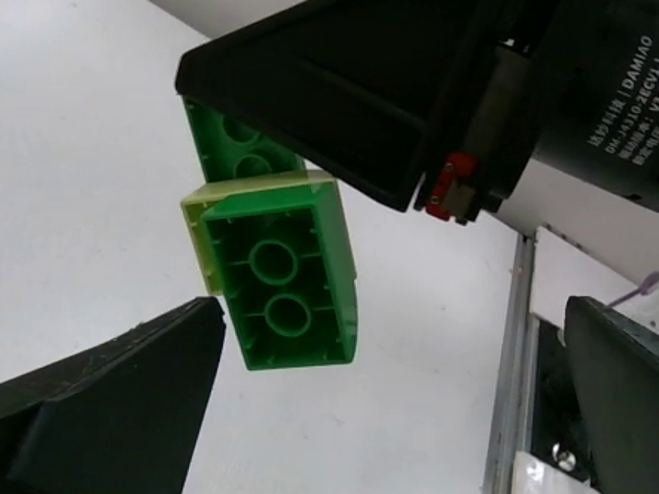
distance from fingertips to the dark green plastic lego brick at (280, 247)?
About 35 millimetres.
